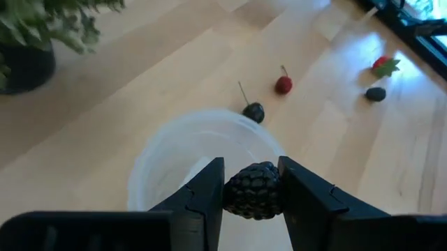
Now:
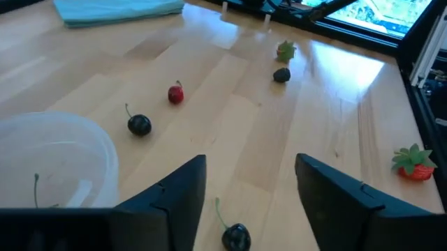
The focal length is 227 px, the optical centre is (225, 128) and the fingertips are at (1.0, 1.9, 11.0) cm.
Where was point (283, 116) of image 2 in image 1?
[366, 139]
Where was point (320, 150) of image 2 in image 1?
[389, 185]
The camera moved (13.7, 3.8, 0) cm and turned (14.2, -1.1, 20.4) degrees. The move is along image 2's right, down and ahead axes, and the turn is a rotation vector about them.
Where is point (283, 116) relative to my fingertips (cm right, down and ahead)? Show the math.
In image 1: (366, 139)
Lens distortion: small
With the camera's turn undone = (366, 139) rotated by (-14.2, 1.1, -20.4) degrees = (379, 143)
Parallax in x = 379 - 283 = 96 px
Pixels from centre = 379 - 225 = 154 px
Depth = (focal length · move right - pixels from centre · move ahead) / parallax = (227 · 13.7 - 154 · 0) / 96 = (3109.9 - 0) / 96 = 3109.9 / 96 = 32.4 cm
Right of the camera = (x - centre x) · depth / focal length = (283 - 225) · 32.4 / 227 = 8.3 cm
Down from the camera = (y - centre y) · depth / focal length = (116 - 128) · 32.4 / 227 = -1.7 cm
Offset = (right, down, depth) - fingertips = (8.3, -1.7, 32.4) - (1.0, 1.9, 11.0) = (7.3, -3.6, 21.4) cm
Is that point where the fingertips would close? no
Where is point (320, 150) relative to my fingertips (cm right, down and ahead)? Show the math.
In image 1: (389, 185)
Lens distortion: small
With the camera's turn undone = (389, 185) rotated by (-14.2, 1.1, -20.4) degrees = (427, 180)
Parallax in x = 427 - 320 = 107 px
Pixels from centre = 427 - 225 = 202 px
Depth = (focal length · move right - pixels from centre · move ahead) / parallax = (227 · 13.7 - 202 · 0) / 107 = (3109.9 - 0) / 107 = 3109.9 / 107 = 29.1 cm
Right of the camera = (x - centre x) · depth / focal length = (320 - 225) · 29.1 / 227 = 12.2 cm
Down from the camera = (y - centre y) · depth / focal length = (150 - 128) · 29.1 / 227 = 2.8 cm
Offset = (right, down, depth) - fingertips = (12.2, 2.8, 29.1) - (1.0, 1.9, 11.0) = (11.2, 0.9, 18.1) cm
Is that point where the fingertips would close? no
